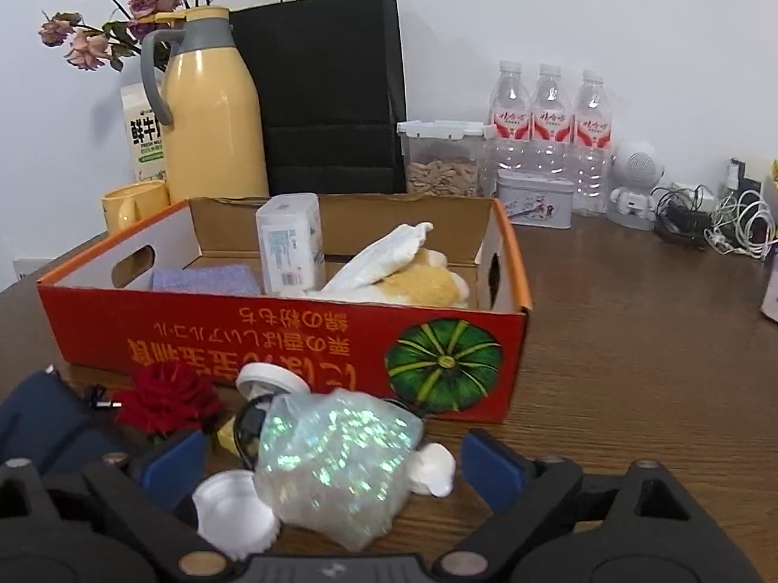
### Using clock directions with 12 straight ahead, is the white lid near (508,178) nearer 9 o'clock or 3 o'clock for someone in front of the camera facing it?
9 o'clock.

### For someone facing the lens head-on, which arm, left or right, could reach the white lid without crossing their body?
Left.

